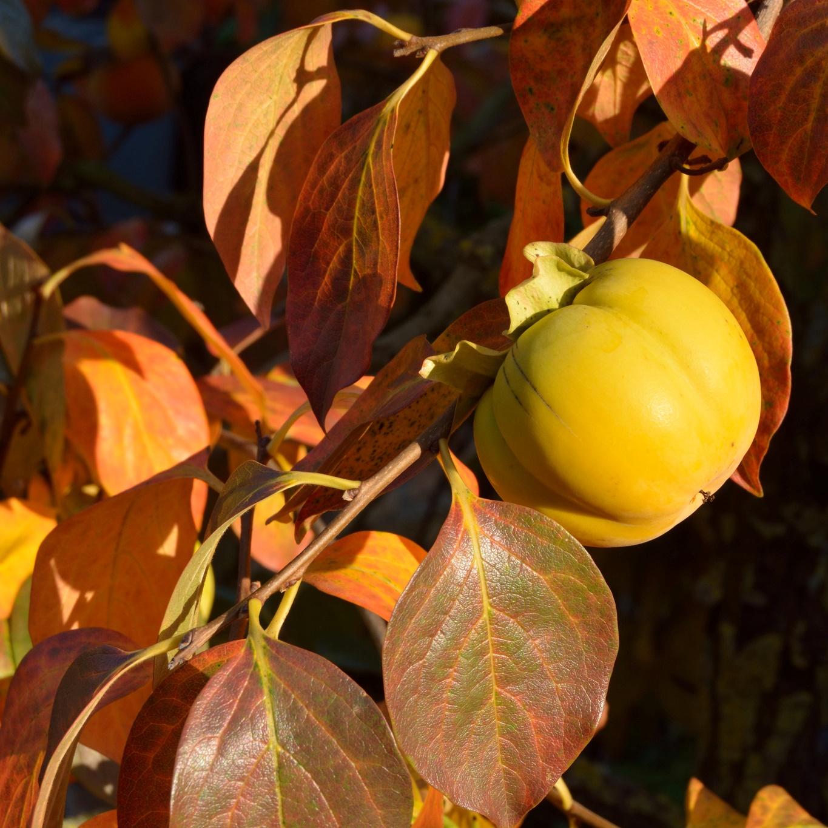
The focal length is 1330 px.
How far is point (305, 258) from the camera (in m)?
0.366
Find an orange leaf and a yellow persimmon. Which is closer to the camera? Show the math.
Orange leaf: at (743, 303), depth ~ 35.9 cm
Yellow persimmon: at (621, 406), depth ~ 29.8 cm
Comparison: 29.8 < 35.9
Closer to the camera: yellow persimmon
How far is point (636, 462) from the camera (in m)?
0.302
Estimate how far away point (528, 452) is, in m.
0.308
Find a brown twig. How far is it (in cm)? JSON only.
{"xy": [323, 537], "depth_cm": 31.5}
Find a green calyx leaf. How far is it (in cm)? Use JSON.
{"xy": [546, 283], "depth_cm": 32.1}
